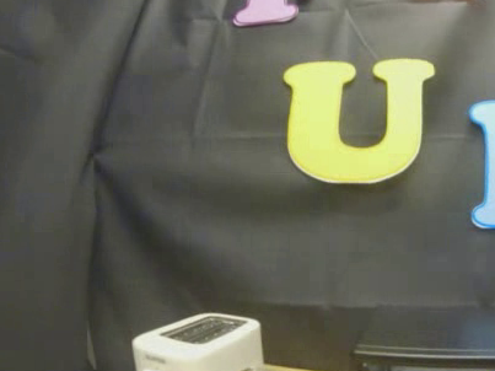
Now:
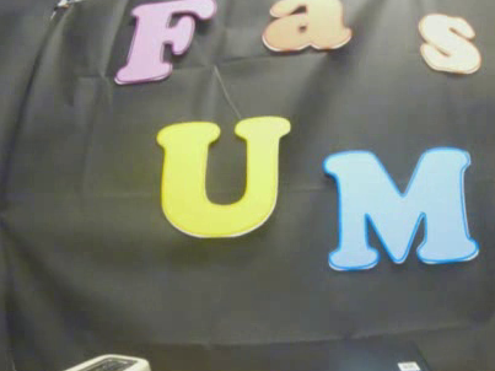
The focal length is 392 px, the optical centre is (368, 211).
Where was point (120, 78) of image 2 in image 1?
[240, 19]
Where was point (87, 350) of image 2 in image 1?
[184, 308]
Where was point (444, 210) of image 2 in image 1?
out of view
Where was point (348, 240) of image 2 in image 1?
[494, 194]
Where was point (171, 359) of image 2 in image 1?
[284, 321]
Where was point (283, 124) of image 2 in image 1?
[426, 67]
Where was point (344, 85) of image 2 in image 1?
[485, 35]
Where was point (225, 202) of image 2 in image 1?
[362, 144]
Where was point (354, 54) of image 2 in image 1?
[493, 7]
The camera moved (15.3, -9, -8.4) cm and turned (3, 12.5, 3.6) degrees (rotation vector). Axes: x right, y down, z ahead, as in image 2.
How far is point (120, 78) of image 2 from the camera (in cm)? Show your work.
Same point in image 1: (240, 19)
Lens distortion: too large to triangulate
Depth ≈ 103.5 cm
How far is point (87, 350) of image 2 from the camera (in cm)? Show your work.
Same point in image 1: (184, 308)
Lens distortion: too large to triangulate
Depth ≈ 83.1 cm
